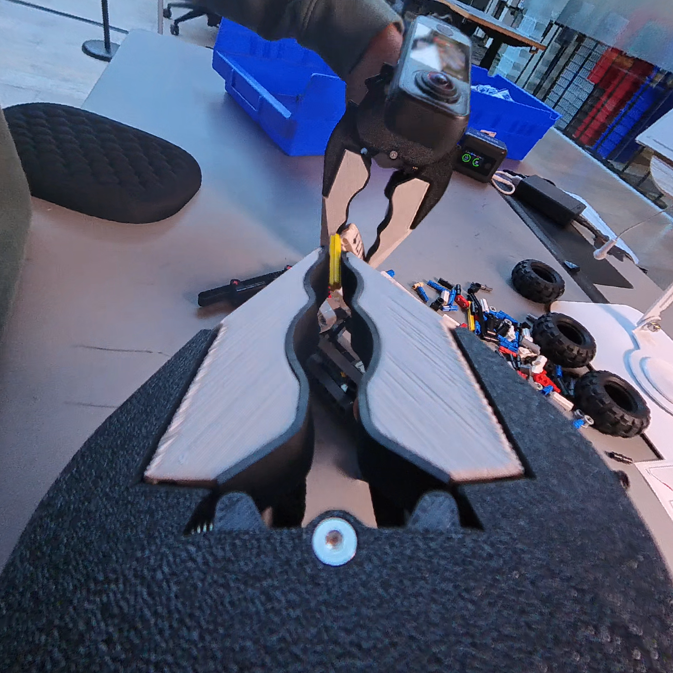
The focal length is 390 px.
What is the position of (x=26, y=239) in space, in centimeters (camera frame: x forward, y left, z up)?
(24.9, 20.2, 6.5)

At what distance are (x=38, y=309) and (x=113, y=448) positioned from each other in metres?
0.223

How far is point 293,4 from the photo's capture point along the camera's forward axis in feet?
0.883

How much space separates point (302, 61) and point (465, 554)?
68.6 centimetres

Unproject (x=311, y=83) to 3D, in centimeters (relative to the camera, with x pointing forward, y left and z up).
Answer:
(38.7, 2.6, 27.4)

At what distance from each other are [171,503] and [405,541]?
0.036 m

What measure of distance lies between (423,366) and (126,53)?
26.34 inches

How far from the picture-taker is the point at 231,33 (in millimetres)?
475

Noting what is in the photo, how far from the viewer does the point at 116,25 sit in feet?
7.691

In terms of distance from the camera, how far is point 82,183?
292 millimetres

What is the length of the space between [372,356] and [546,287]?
0.382m

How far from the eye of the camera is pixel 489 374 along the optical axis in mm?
84

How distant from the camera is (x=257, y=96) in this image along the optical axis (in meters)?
0.444

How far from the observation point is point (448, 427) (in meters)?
0.074

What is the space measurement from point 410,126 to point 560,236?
18.96 inches

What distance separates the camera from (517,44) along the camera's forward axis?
278.2 cm

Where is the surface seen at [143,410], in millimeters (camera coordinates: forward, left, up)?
(77, 37, -14)

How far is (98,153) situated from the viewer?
1.042ft
